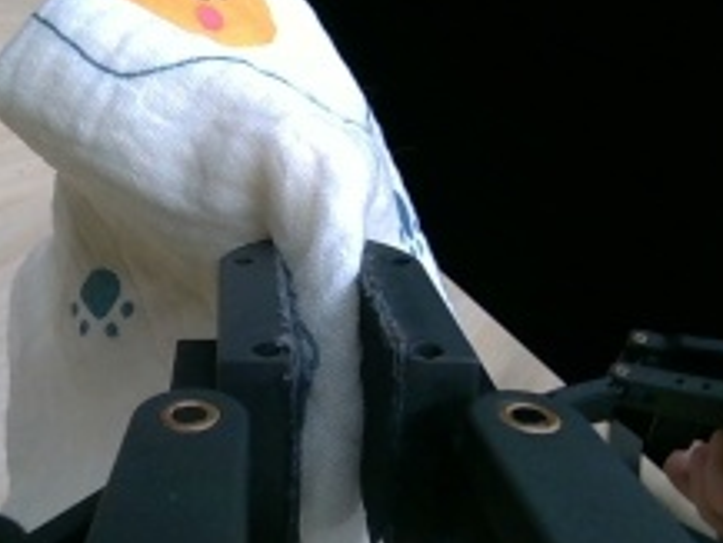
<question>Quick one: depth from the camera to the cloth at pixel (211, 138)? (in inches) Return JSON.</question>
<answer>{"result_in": 4.0}</answer>
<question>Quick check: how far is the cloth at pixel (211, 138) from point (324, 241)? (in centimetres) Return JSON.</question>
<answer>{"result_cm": 2.3}</answer>
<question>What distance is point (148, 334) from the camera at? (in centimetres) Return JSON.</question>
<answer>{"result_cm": 13.3}</answer>
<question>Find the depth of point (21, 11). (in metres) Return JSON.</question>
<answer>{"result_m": 0.406}</answer>
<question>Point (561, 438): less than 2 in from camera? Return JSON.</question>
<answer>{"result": false}</answer>
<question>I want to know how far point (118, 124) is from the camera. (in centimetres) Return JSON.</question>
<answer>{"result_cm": 9.9}</answer>
